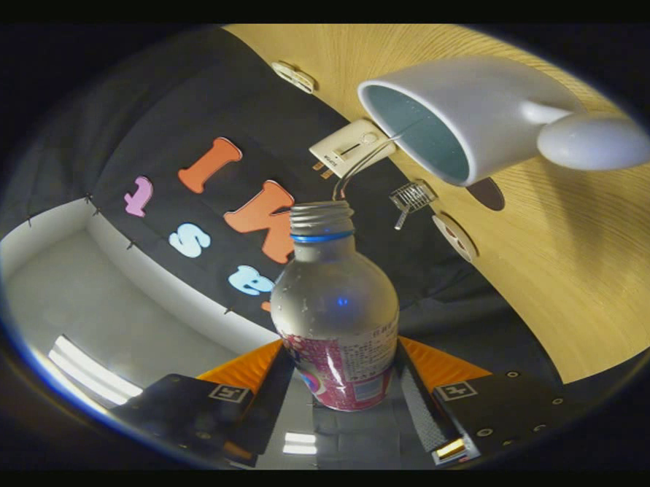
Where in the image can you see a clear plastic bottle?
[333,305]

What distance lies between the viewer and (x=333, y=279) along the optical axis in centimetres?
9.5

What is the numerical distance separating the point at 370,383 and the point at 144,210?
1096 millimetres

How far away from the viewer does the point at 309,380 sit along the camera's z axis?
0.113 m

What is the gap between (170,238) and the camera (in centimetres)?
92.4

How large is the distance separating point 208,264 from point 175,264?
0.640 ft

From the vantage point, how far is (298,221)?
0.314ft

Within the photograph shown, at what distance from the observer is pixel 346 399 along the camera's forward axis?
11.0cm

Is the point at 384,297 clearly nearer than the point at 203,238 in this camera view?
Yes

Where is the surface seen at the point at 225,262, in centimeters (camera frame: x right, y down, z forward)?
(-46.5, 9.7, 104.0)

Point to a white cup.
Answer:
[483, 108]

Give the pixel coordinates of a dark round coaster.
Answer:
(489, 195)

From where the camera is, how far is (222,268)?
1.064m

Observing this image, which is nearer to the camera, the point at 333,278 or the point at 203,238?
the point at 333,278

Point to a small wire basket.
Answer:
(411, 196)

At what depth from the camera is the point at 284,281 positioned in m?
0.103

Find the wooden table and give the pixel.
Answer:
[578, 276]

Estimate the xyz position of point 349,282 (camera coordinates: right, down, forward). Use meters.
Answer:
(0.010, 0.018, 0.095)

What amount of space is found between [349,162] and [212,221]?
0.656m

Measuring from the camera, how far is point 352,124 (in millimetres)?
412

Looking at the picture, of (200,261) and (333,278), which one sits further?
(200,261)

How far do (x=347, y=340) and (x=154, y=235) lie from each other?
1.140 metres
